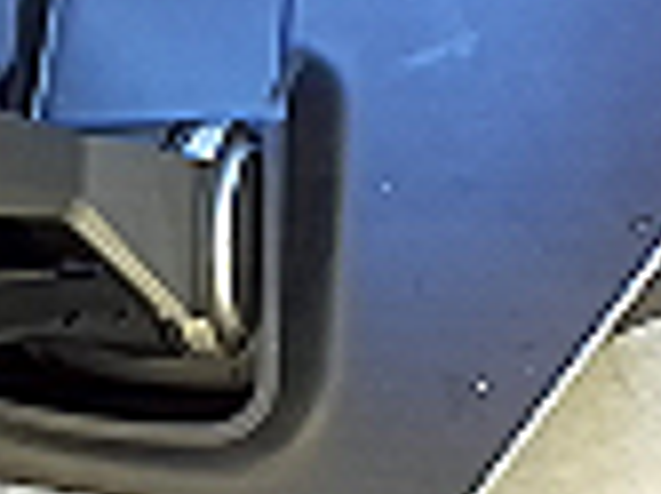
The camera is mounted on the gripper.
Input: Can you tell me which is farther away, the spot at (43,195) or the spot at (585,227)? Return JSON.
Output: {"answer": "spot at (585,227)"}
Input: what's the real distance the spot at (529,11) to the spot at (330,67)
Report lengths in centimetres. Return JSON.
Output: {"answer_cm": 11.0}
Input: In this picture, how far from the camera is the spot at (529,11) (centimetres)? Return JSON.
Output: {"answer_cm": 41.1}
Input: Out of the spot at (163,83) and the spot at (617,59), which is closer in? Return JSON.
Output: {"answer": "spot at (617,59)"}
Input: Distance, the spot at (633,3) to the spot at (617,59) (centimetres)? Return JSON.
Output: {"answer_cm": 3.0}
Input: Check: the spot at (330,67) nearer than 30 cm to camera? Return JSON.
Output: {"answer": false}
